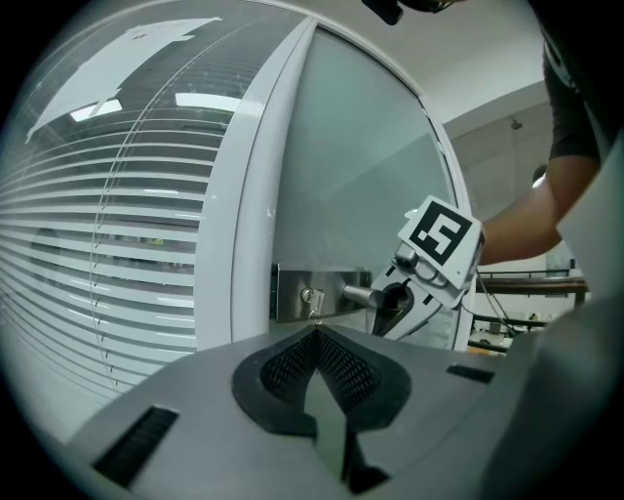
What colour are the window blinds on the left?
The blinds are white.
Estimate depth: the spot at <429, 315>.
14.4cm
Of the spot at <271, 303> and the lever handle @ <352, 292>, which is a longer way from the camera?
The lever handle @ <352, 292>
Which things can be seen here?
Glass door, metal lock plate, handle, keys, blinds, two grippers, black-and-white marker, person's arm
How far off is the keys @ <313, 299> from whoever took this picture?
18.6cm
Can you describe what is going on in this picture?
A gripper with dark textured fingers is in front of a frosted glass door with keys in its lock, while a second gripper with a square marker on it is at the door handle, next to a person's arm.
